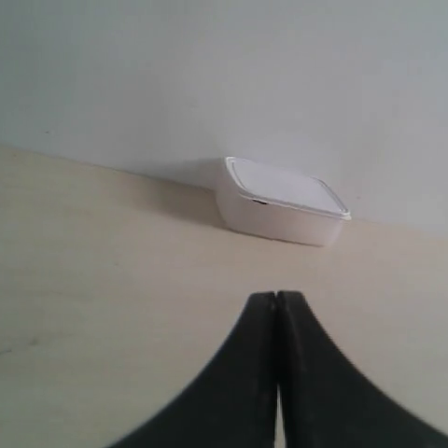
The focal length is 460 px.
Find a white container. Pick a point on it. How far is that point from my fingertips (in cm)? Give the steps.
Where the fingertips would meet: pixel (277, 325), depth ≈ 12.0 cm
White container: pixel (267, 201), depth ≈ 60.6 cm
Ahead = object depth - fingertip depth = 60.6 - 12.0 = 48.6 cm
Right of the fingertips ≈ -0.6 cm
Down from the fingertips ≈ -3.5 cm
Total distance = sqrt(ahead^2 + right^2 + down^2) = sqrt(48.6^2 + (-0.6)^2 + (-3.5)^2) = 48.7 cm
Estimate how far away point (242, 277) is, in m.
0.530
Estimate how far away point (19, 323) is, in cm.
36.4
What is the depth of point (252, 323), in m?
0.097
